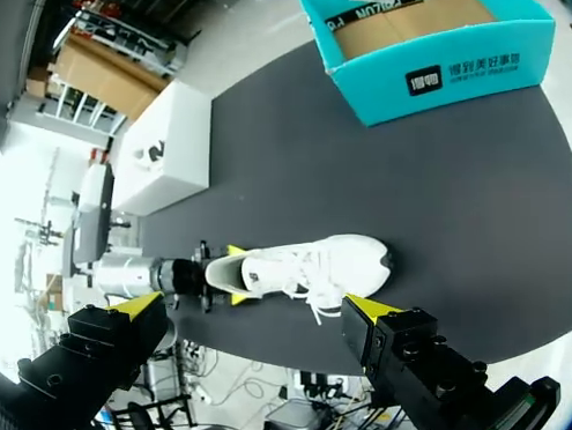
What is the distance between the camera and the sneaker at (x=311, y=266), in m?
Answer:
About 0.327 m.
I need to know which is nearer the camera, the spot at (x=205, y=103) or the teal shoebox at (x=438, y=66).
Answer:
The teal shoebox at (x=438, y=66).
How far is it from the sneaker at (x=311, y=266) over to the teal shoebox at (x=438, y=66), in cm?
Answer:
About 33.0 cm.
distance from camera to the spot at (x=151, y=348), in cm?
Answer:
About 8.9 cm.
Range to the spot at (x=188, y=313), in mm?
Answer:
About 573 mm.
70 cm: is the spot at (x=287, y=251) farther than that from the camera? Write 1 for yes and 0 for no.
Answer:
0
